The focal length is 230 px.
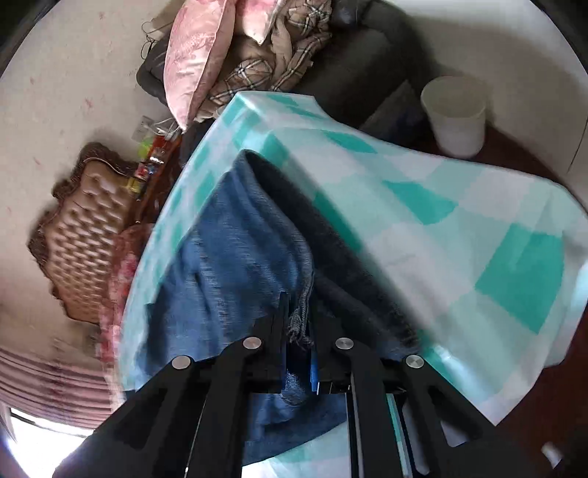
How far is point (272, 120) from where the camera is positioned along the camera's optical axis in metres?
0.238

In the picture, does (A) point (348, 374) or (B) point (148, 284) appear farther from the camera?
(B) point (148, 284)

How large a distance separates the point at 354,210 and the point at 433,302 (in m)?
0.075

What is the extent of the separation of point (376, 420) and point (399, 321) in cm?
6.5

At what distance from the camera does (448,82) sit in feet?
1.558

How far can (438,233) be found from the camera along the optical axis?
13.7 cm

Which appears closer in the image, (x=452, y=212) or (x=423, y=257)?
(x=423, y=257)

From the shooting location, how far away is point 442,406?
46 millimetres

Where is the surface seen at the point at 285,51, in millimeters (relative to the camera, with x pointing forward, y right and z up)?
(461, -27, 535)

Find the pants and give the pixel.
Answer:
(235, 257)

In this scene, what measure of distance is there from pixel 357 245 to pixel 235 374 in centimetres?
9.8

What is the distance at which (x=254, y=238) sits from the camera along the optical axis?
5.96 inches

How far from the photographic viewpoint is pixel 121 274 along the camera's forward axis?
1029 mm

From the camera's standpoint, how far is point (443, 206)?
155mm

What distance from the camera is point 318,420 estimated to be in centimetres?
10.8

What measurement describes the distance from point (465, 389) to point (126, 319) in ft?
3.237

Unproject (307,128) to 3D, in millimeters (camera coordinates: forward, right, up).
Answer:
(222, 12, 124)

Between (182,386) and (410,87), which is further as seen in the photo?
(410,87)

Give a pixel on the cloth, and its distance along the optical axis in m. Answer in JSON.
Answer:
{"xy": [459, 228], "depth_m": 0.134}

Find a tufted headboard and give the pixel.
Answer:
(85, 228)

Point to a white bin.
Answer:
(456,114)
